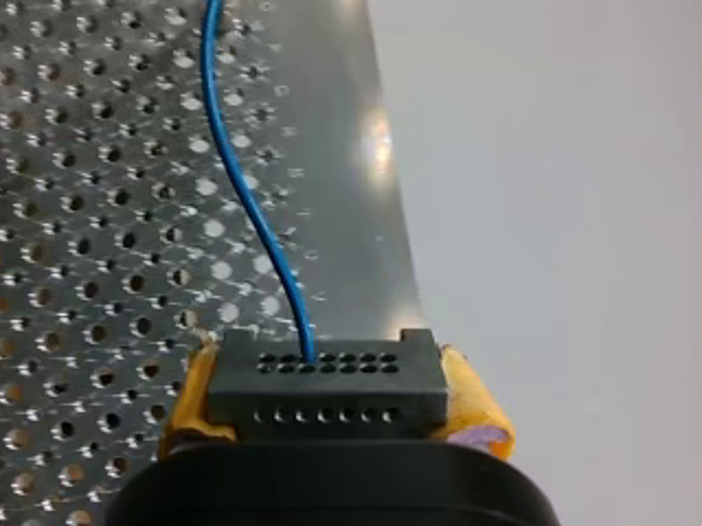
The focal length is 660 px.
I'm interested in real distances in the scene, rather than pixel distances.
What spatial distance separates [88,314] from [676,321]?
29.2cm

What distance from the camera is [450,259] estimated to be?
33.0 centimetres

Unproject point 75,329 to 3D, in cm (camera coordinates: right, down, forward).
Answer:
(-12.3, 3.0, 28.9)

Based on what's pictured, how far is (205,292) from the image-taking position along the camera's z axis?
0.989ft

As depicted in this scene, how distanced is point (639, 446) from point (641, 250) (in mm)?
100

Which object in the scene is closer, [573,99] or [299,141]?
[299,141]

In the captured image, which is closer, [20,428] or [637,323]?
[20,428]

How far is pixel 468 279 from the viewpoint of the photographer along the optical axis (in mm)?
331

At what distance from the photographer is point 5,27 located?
0.294 m

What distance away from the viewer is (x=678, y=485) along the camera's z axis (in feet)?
1.133

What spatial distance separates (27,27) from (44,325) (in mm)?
135

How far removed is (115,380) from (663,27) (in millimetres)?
331

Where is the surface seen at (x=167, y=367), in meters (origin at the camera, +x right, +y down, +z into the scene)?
(-0.083, 0.047, 0.295)

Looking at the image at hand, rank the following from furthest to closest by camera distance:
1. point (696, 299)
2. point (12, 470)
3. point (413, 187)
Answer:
point (696, 299) → point (413, 187) → point (12, 470)

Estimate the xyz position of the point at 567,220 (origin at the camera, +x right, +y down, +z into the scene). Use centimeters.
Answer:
(11.0, -2.2, 34.4)

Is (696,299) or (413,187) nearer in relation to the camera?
(413,187)

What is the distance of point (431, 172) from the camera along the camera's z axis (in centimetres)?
33.0

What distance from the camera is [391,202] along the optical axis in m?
0.322

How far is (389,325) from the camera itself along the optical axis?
1.041 feet

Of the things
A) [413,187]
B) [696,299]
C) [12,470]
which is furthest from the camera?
[696,299]

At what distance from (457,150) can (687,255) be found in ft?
0.443

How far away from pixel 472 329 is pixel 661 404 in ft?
0.352

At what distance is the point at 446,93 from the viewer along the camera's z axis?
0.335 m
